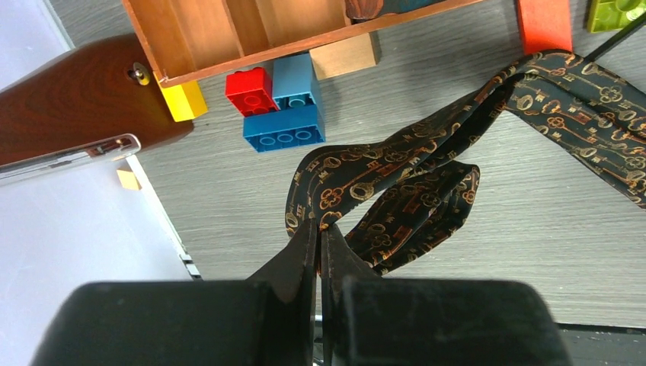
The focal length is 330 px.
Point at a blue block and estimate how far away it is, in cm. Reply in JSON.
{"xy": [286, 129], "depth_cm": 26.4}
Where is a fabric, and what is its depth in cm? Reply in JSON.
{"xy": [580, 104], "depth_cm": 21.5}
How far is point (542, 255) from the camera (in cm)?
29.8
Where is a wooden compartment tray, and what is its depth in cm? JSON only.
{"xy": [205, 37], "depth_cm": 29.3}
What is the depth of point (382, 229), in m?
0.179
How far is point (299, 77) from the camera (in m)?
0.258
